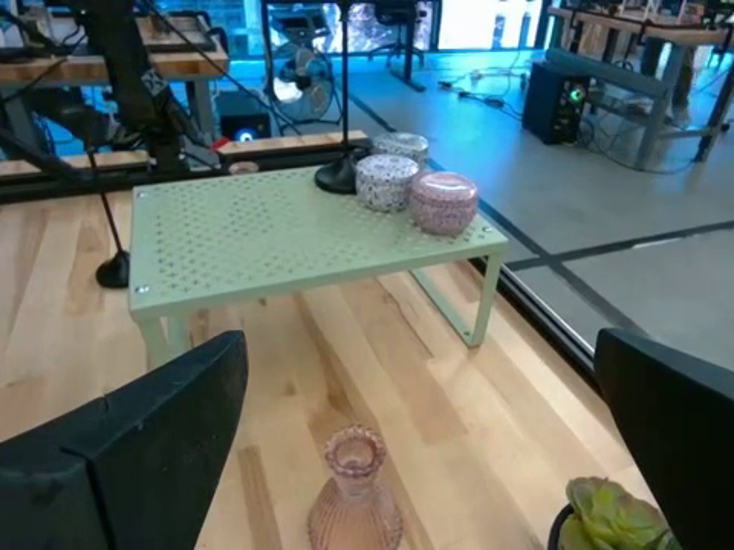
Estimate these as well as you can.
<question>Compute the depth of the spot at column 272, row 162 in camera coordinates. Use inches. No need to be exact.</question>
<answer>Around 36 in.</answer>
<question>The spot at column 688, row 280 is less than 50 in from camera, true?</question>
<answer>No</answer>
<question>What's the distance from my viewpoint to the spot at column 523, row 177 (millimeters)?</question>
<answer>2965 mm or so.</answer>
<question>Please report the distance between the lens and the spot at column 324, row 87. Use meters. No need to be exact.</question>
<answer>About 3.52 m from the camera.</answer>
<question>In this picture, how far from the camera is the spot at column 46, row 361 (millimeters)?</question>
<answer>Around 503 mm.</answer>
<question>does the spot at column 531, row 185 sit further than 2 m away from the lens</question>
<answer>Yes</answer>
